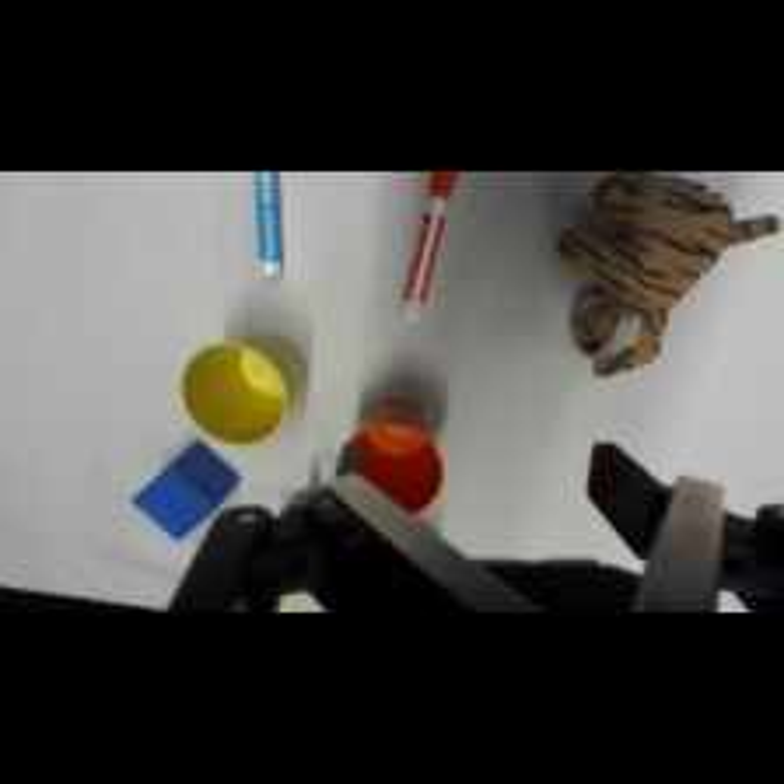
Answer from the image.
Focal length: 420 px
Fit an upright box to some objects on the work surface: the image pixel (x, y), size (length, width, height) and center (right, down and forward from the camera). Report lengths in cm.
1. yellow cup: [236, 393]; [8.4, 7.7, 7.8]; [-11.1, -0.6, 34.7] cm
2. blue cube: [197, 481]; [6.2, 5.7, 5.1]; [-18.7, 9.0, 39.9] cm

